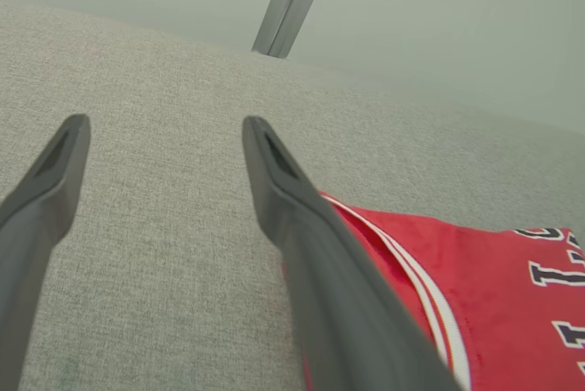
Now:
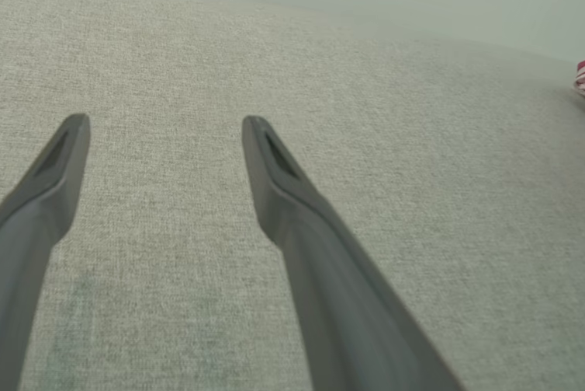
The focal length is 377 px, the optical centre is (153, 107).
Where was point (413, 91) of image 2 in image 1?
[449, 155]
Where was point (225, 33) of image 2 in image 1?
[286, 92]
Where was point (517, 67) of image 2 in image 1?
[554, 144]
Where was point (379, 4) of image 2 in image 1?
[426, 75]
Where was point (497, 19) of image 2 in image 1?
[547, 99]
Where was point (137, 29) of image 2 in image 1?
[216, 82]
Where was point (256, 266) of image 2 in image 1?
hidden
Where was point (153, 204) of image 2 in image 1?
[234, 213]
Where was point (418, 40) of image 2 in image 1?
[459, 112]
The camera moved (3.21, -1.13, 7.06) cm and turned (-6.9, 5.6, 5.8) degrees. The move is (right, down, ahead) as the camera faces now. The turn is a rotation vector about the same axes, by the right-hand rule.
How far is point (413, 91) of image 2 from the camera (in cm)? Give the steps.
Match in image 1: (449, 155)
Lens distortion: too large to triangulate
Depth ≈ 29.3 cm
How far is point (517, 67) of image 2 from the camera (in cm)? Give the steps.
Match in image 1: (554, 144)
Lens distortion: too large to triangulate
Depth ≈ 39.5 cm
